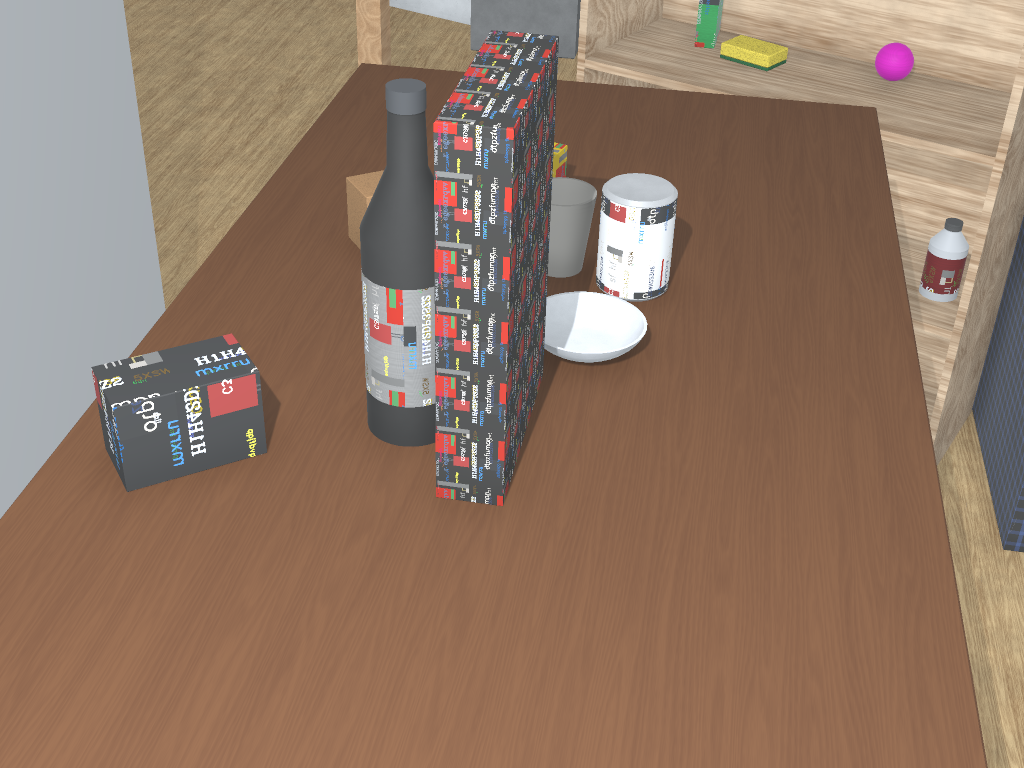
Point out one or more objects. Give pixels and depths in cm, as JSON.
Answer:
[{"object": "bowl", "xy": [591, 326], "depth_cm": 126.0}]

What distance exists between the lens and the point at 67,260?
5.960ft

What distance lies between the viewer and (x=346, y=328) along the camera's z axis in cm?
125.3

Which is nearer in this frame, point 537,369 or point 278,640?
point 278,640

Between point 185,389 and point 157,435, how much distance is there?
0.144 ft

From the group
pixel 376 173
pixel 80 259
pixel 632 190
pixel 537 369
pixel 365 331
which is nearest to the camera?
pixel 365 331

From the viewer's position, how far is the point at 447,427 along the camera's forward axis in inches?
39.34

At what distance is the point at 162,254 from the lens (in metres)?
3.098

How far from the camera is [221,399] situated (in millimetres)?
1033

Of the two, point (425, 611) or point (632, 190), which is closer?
point (425, 611)

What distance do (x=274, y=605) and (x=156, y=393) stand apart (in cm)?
19.9

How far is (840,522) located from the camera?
1.026 m

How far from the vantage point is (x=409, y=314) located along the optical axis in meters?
1.025

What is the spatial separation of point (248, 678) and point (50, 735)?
127 mm

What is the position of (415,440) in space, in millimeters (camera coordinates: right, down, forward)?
(-81, 47, 1092)

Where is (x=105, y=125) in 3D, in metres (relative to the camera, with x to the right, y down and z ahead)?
(-0.586, -0.373, 1.883)

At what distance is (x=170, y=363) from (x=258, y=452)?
103 millimetres

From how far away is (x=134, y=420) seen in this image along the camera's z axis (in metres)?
1.004
